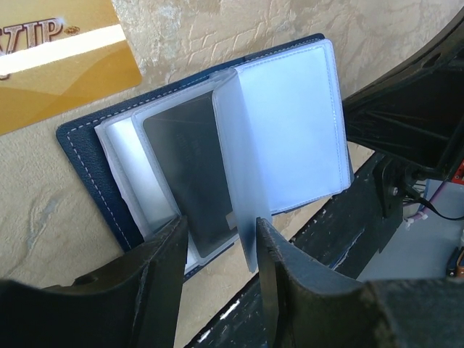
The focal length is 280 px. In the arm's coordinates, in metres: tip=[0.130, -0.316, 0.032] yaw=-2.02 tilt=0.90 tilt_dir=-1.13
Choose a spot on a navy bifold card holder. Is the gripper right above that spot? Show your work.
Navy bifold card holder: pixel (237, 143)
Spot straight below the gripper: (212, 219)
Gap right in the image ≈ 0.012 m
Gap up in the image ≈ 0.041 m
Image right, in the arm's axes = (cos(yaw), sin(yaw)) = (cos(-2.02), sin(-2.02)) = (-0.434, -0.901)
Image up, in the arm's axes = (-sin(yaw), cos(yaw)) = (0.901, -0.434)
Move = gap right · image right + gap up · image up = 0.012 · (-0.434, -0.901) + 0.041 · (0.901, -0.434) = (0.032, -0.029) m
New position = tip + move = (0.130, -0.316) + (0.032, -0.029) = (0.162, -0.345) m
Length of the move = √(0.032² + (-0.029)²) = 0.043 m
Lined up (within 0.02 m)? 0.043 ≥ 0.02, so no
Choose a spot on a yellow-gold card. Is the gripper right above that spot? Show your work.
Yellow-gold card: pixel (67, 57)
Spot straight below the gripper: (212, 219)
Gap right in the image ≈ -0.061 m
Gap up in the image ≈ 0.076 m
Image right, in the arm's axes = (cos(yaw), sin(yaw)) = (cos(-2.02), sin(-2.02)) = (-0.434, -0.901)
Image up, in the arm's axes = (-sin(yaw), cos(yaw)) = (0.901, -0.434)
Move = gap right · image right + gap up · image up = -0.061 · (-0.434, -0.901) + 0.076 · (0.901, -0.434) = (0.095, 0.022) m
New position = tip + move = (0.130, -0.316) + (0.095, 0.022) = (0.225, -0.294) m
Length of the move = √(0.095² + 0.022²) = 0.098 m
Lined up (within 0.02 m)? 0.098 ≥ 0.02, so no
